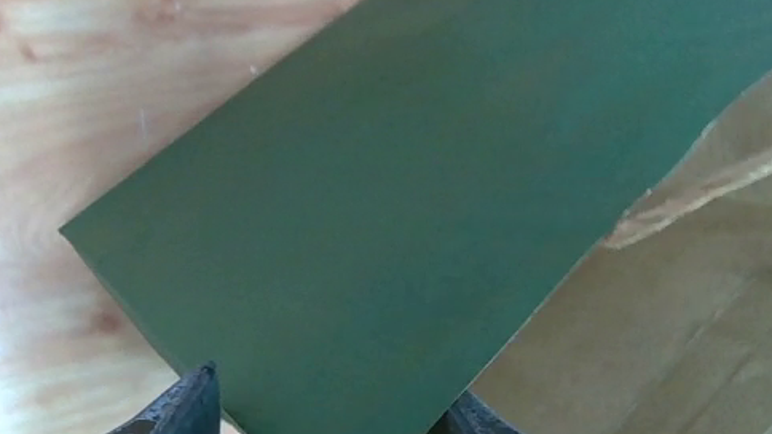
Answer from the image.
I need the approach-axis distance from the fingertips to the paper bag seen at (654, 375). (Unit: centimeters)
4.2 cm ahead.
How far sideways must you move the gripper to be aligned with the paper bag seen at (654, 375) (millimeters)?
Close to 109 mm to the right.
